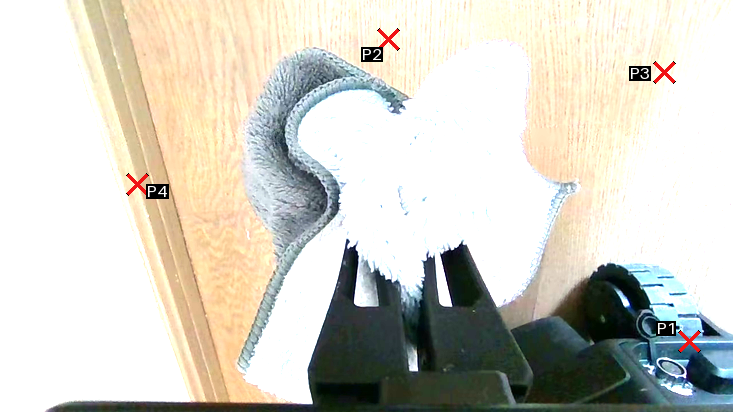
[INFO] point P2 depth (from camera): 41.0 cm
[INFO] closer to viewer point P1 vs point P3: Point P1
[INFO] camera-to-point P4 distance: 41.2 cm
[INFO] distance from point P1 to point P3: 29.5 cm
